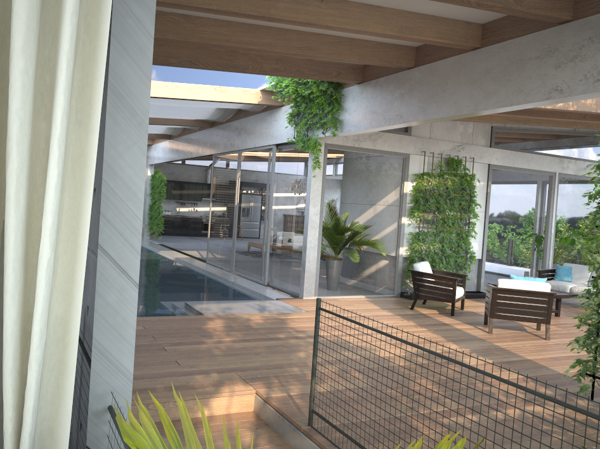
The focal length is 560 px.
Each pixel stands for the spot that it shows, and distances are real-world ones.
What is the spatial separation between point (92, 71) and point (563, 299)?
1180 cm

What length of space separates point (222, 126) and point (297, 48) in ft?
24.2

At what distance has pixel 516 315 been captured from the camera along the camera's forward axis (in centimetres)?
767

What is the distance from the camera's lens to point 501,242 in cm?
1159

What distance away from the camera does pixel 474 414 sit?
4488 mm

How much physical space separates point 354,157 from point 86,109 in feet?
27.4

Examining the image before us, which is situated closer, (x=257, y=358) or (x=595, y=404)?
(x=595, y=404)

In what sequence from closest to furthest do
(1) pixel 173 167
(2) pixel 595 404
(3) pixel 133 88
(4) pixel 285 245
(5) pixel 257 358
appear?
(3) pixel 133 88, (2) pixel 595 404, (5) pixel 257 358, (4) pixel 285 245, (1) pixel 173 167

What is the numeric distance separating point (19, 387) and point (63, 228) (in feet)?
1.58

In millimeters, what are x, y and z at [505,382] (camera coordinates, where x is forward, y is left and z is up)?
(2485, -901, -692)

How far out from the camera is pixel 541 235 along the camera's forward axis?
12131 mm

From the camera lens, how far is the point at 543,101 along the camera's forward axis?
5365 millimetres

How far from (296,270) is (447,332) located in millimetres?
3180

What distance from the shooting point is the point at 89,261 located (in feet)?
9.88

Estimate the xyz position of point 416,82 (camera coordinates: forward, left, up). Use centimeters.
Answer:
(707, -146, 179)

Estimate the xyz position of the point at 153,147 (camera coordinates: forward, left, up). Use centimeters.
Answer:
(2001, 525, 277)

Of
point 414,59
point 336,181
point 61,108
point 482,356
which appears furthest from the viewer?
point 336,181

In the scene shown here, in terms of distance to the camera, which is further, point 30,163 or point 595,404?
point 595,404

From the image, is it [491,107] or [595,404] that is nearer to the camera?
[595,404]

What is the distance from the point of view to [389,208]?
33.6 feet

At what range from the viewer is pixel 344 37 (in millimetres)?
6649

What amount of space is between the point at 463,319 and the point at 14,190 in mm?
7939

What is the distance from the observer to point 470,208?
10.8 meters
